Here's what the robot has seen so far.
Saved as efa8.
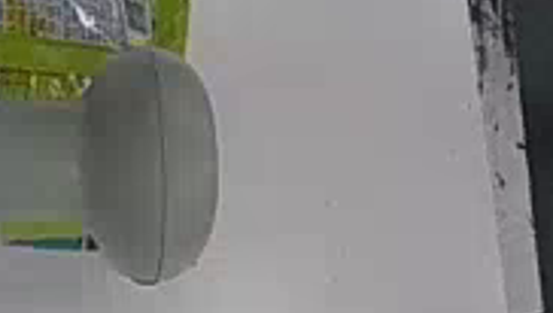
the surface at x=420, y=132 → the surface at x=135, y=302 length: 280mm
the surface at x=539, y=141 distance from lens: 2152mm
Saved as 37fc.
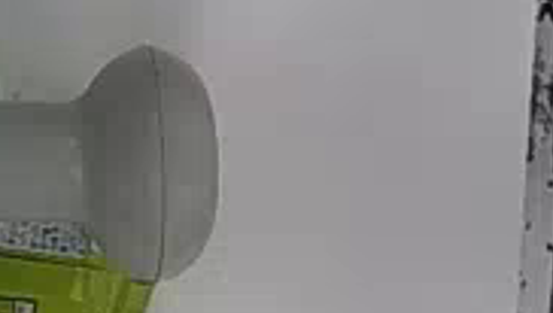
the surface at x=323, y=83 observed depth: 389mm
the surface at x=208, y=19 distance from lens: 338mm
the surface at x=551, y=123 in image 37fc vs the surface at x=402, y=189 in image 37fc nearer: the surface at x=402, y=189 in image 37fc
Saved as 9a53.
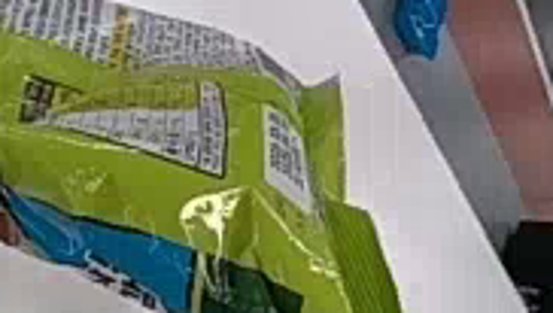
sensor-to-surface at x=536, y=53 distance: 3910mm
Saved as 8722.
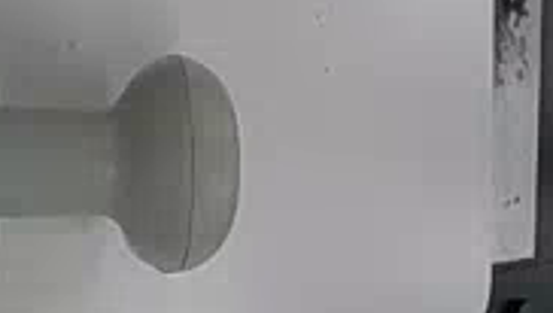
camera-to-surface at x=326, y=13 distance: 375mm
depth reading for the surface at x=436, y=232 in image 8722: 471mm
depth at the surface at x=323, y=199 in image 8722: 374mm
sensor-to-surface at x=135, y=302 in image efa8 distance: 359mm
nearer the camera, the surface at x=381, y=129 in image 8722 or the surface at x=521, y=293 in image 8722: the surface at x=381, y=129 in image 8722
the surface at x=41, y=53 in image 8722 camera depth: 239mm
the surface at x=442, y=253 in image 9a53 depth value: 820mm
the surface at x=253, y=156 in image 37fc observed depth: 359mm
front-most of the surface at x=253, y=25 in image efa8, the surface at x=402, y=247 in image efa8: the surface at x=253, y=25 in image efa8
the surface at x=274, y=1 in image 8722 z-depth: 342mm
